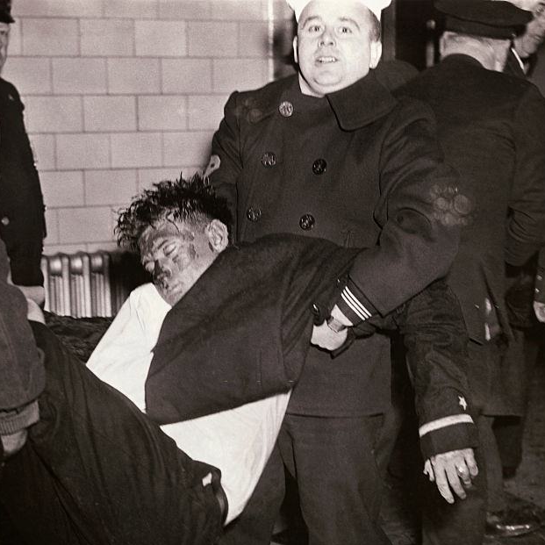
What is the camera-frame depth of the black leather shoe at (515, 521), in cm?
407.0
